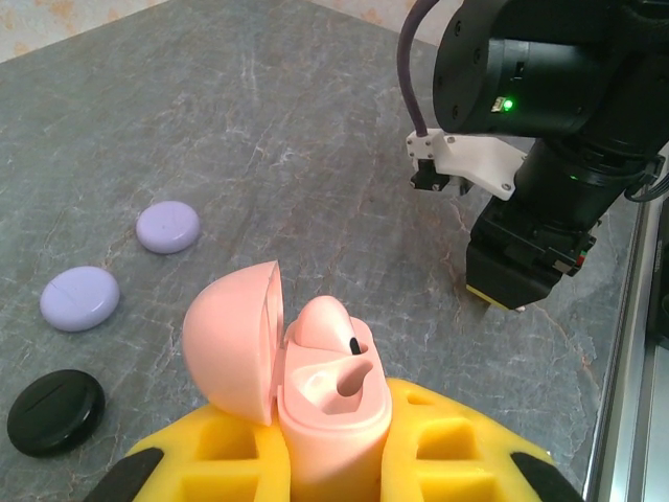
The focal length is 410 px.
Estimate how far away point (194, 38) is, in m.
0.568
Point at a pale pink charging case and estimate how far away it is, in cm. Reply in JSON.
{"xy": [330, 392], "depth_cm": 7.7}
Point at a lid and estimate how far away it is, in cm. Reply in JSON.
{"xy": [233, 323], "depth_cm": 6.7}
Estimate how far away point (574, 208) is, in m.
0.234
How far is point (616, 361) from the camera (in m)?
0.307
